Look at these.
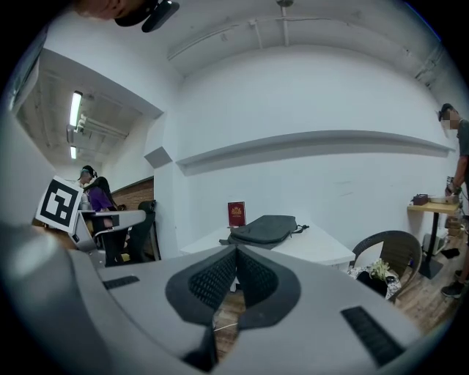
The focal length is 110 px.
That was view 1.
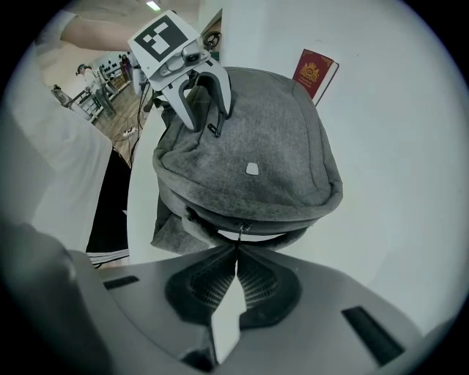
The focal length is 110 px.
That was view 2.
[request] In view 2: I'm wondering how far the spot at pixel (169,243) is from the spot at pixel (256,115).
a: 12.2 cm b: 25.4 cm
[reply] b
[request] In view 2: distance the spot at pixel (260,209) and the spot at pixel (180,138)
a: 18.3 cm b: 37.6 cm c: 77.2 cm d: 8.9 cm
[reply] a
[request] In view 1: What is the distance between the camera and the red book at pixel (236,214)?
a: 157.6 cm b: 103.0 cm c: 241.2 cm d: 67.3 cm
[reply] b
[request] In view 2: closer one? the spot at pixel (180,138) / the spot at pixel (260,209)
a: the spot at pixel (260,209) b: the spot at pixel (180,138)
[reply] a
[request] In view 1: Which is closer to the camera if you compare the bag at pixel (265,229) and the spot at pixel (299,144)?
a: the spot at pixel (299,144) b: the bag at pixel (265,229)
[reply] b
